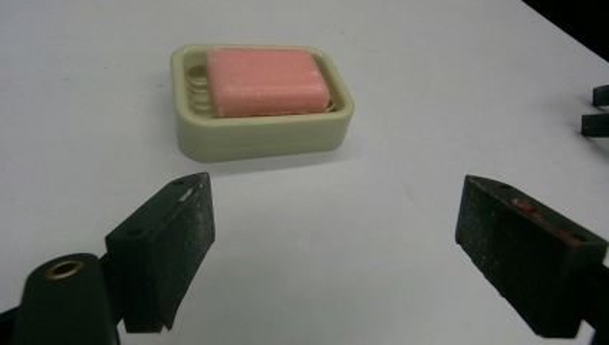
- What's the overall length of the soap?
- About 7.6 centimeters.
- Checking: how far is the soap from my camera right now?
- About 20.0 centimeters.
